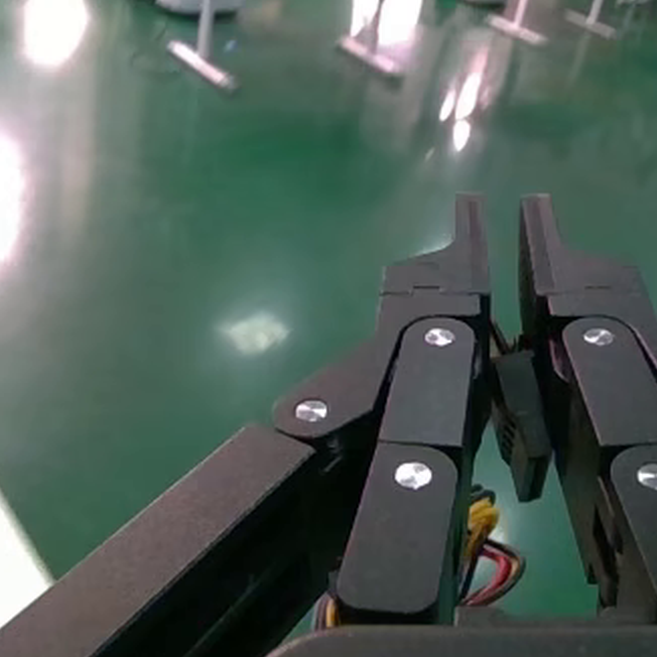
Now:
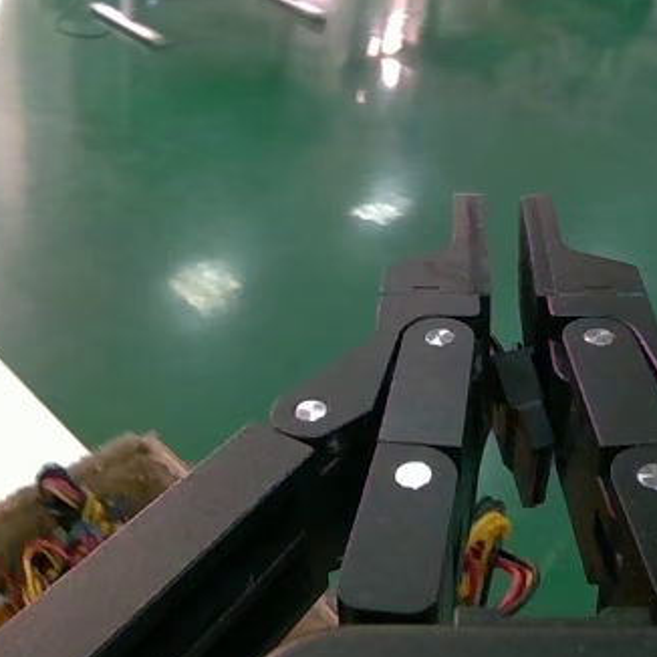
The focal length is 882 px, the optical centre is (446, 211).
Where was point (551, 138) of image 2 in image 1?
[627, 224]
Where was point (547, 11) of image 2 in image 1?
[629, 88]
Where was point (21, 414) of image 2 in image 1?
out of view
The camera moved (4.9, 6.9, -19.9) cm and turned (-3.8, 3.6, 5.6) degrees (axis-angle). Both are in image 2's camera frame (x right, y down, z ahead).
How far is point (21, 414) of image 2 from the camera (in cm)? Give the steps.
Same point in image 1: out of view, so can't triangulate
Estimated depth ≈ 101.7 cm
